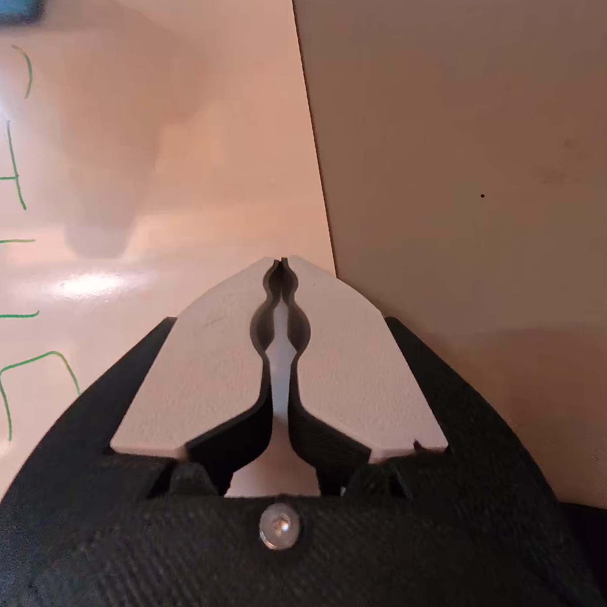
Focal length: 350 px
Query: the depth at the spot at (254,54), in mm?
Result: 152
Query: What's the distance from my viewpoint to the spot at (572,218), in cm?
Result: 15.6
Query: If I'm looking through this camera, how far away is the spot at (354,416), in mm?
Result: 72
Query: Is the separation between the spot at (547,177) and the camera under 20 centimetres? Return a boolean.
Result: True
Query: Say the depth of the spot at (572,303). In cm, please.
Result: 15.4
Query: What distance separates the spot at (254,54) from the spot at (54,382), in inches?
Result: 6.5
